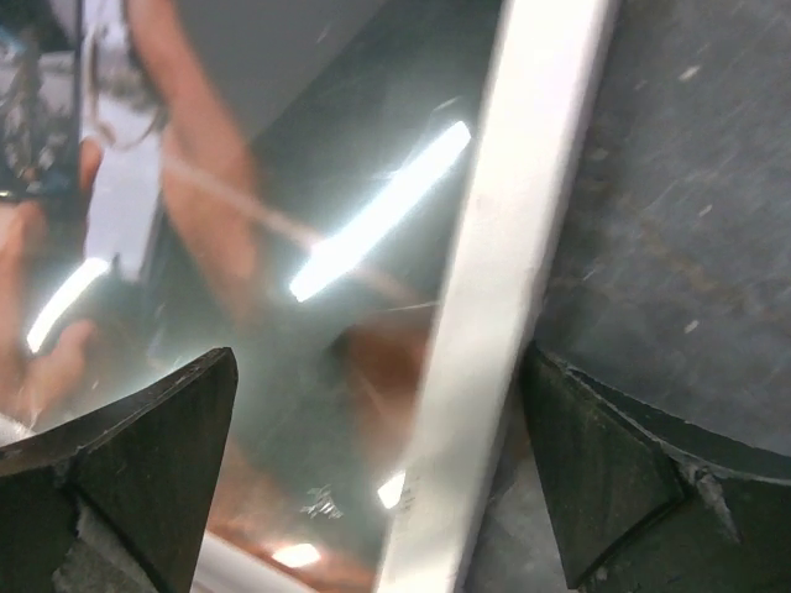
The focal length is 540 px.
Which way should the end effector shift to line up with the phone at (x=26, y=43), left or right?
left
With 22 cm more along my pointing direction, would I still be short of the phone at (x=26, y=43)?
no
